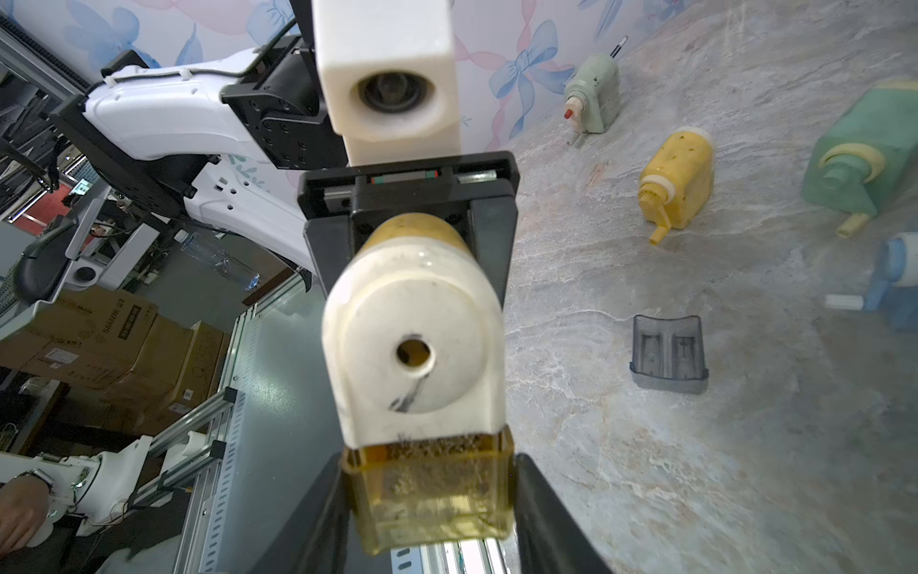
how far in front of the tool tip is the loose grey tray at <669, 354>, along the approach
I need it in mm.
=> 197
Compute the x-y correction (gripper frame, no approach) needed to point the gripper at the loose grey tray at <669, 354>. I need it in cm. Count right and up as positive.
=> (22.7, -11.0)
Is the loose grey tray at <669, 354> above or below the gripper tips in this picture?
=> above
